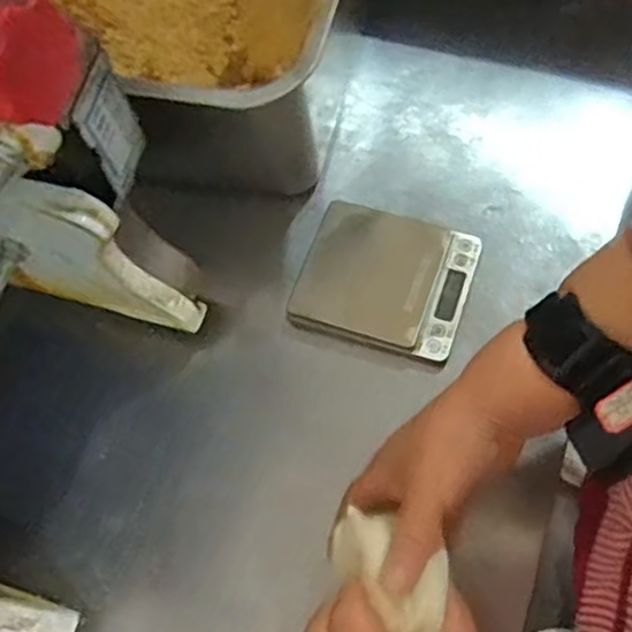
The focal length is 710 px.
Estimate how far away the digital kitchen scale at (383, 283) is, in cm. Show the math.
Edge pixels: (304, 257), (465, 304)
Physical size ≈ 12.6 cm
Size in pixels = √((465 − 304)² + (304 − 257)²) = 168 px
Distance from the camera = focal length × physical size / size in pixels = 710 × 12.6 / 168 = 53.2 cm
